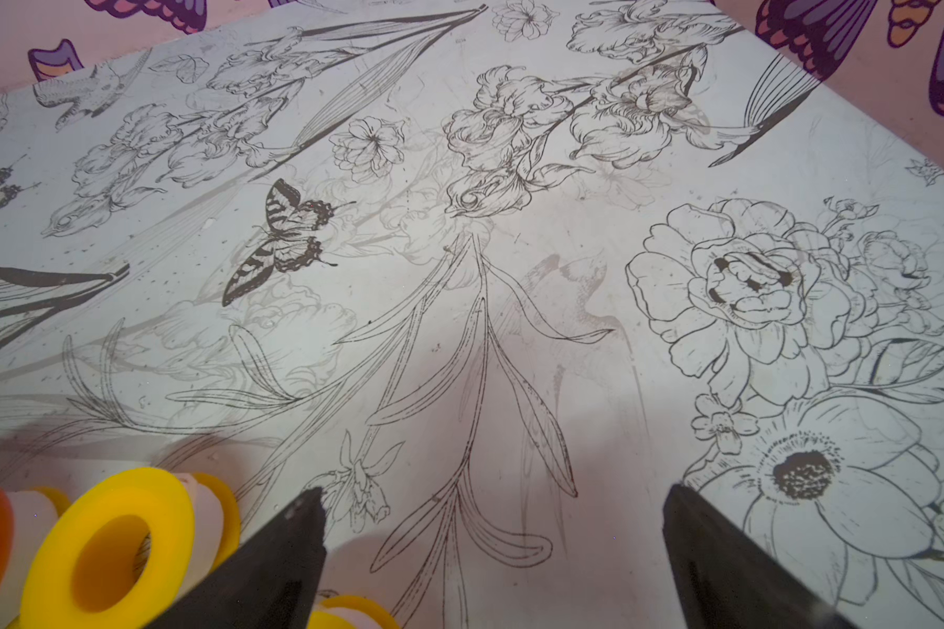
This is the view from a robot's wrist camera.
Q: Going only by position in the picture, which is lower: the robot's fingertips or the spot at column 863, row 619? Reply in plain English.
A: In the picture, the spot at column 863, row 619 appears lower than the robot's fingertips.
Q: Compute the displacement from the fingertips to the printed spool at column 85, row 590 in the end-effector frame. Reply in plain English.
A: Shift 14.7 cm to the left, 5.3 cm down and 0.7 cm forward.
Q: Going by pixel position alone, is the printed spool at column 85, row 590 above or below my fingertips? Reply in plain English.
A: In the frame, the printed spool at column 85, row 590 is below the fingertips.
